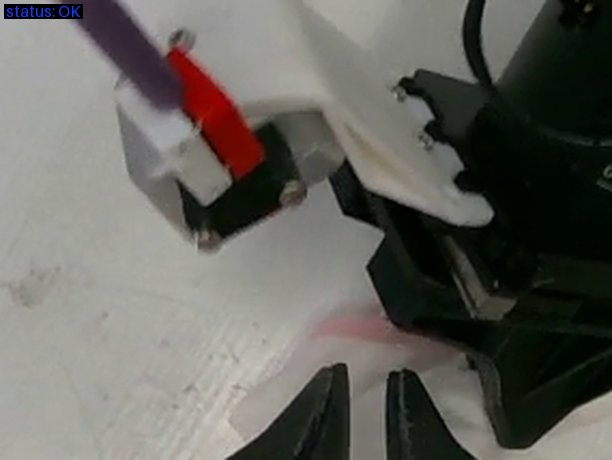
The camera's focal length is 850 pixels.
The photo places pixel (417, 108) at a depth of 0.214 m.
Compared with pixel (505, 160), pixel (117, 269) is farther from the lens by 0.110 m.
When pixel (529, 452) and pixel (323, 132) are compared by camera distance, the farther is pixel (529, 452).
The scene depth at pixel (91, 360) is 0.304 m.
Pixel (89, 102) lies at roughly 0.321 m from the camera.
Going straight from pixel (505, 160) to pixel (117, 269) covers 0.162 m.
